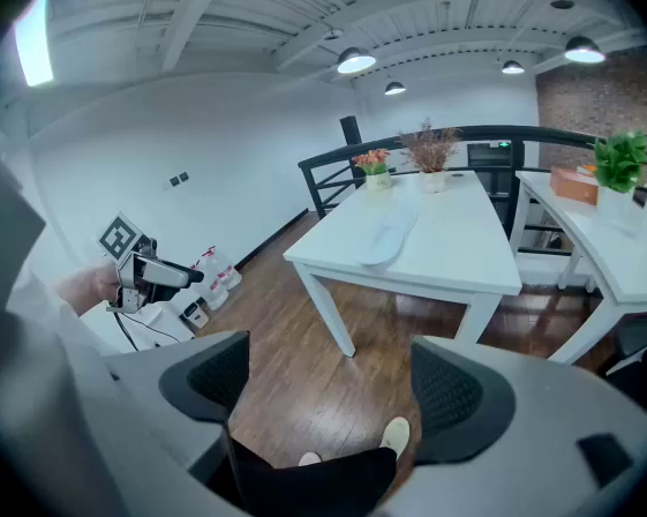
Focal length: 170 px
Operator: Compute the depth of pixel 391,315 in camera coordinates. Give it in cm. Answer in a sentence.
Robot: The camera's distance to pixel 391,315 comes out to 113cm.
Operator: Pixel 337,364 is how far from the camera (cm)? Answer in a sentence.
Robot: Pixel 337,364 appears at a camera distance of 98cm.
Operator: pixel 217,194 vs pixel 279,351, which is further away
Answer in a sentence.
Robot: Of the two, pixel 217,194 and pixel 279,351, the farther is pixel 217,194.
